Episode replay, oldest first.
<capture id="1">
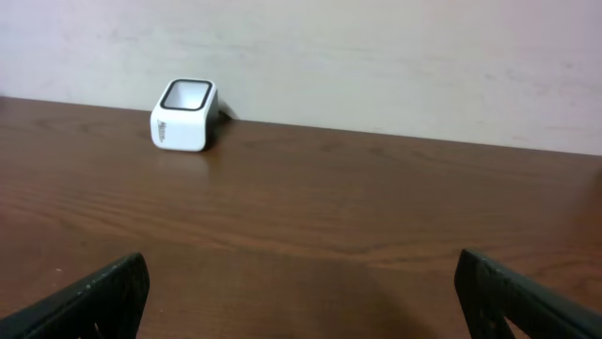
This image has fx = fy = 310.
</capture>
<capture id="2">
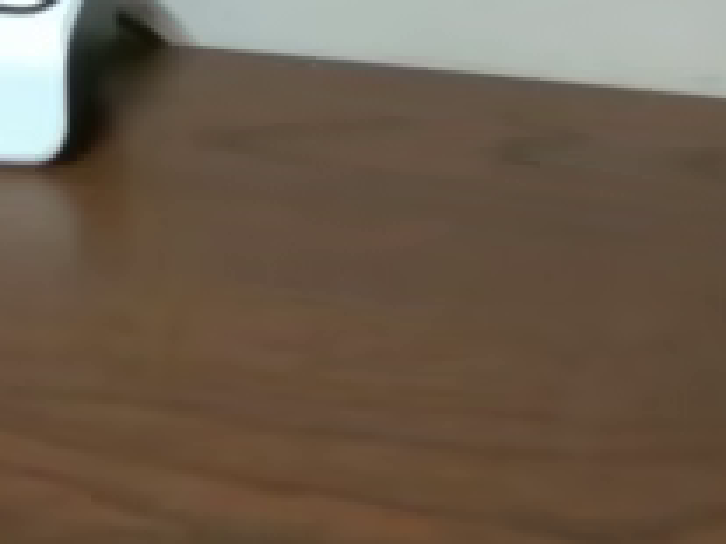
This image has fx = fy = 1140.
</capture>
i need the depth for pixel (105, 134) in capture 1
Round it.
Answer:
53 centimeters
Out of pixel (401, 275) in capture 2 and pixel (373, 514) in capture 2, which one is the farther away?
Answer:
pixel (401, 275) in capture 2
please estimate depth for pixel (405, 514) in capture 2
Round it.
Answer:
33 centimeters
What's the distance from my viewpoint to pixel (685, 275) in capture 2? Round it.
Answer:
45 centimeters
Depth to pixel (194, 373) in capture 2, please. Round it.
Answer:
39 centimeters
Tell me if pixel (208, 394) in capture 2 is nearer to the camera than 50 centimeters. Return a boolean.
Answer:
true
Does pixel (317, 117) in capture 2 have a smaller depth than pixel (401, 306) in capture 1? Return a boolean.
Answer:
false
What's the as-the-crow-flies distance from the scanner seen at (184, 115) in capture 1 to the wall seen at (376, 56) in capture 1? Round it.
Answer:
34 centimeters
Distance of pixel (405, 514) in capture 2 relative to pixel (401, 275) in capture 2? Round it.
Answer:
13 centimeters
